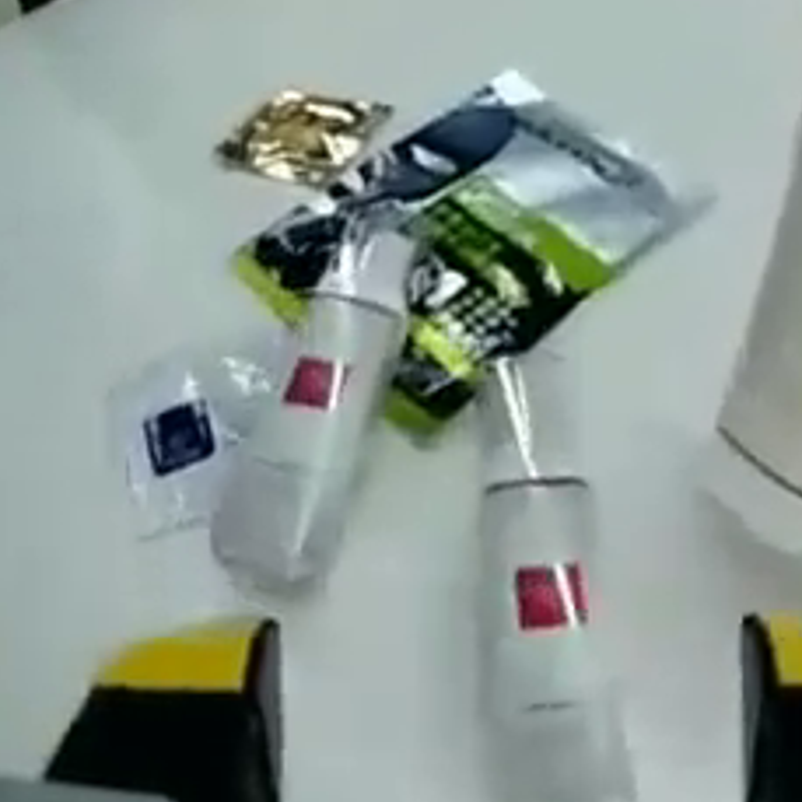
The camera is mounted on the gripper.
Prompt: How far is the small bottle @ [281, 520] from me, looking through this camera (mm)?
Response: 166

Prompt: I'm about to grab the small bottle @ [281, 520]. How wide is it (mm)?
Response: 27

